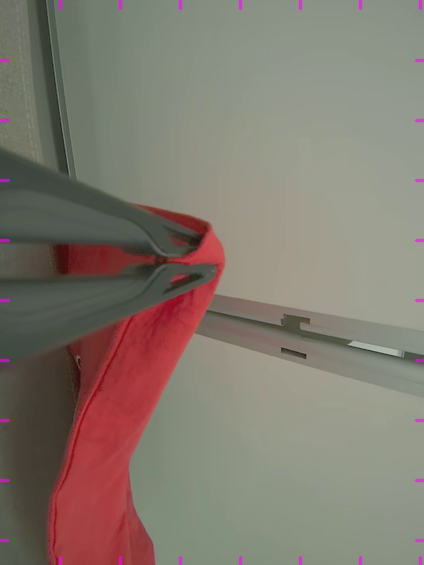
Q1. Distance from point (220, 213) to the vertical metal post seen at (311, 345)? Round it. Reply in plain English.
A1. They're about 21 centimeters apart.

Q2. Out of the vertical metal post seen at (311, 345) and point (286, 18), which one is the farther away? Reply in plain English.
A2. The vertical metal post seen at (311, 345), I'd say.

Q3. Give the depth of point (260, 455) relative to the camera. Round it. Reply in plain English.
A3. Maybe 47 centimeters.

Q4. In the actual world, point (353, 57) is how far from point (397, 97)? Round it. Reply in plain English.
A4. Straight line: 6 centimeters.

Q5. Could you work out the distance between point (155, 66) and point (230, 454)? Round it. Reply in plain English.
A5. They're about 61 centimeters apart.

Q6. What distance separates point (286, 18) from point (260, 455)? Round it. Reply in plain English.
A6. 59 centimeters or so.

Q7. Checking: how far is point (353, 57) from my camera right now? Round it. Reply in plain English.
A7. Estimated at 25 centimeters.

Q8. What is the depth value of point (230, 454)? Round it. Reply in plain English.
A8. 50 centimeters.

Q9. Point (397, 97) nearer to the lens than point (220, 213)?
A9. Yes

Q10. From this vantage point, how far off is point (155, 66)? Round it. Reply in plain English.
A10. I'd say 36 centimeters.

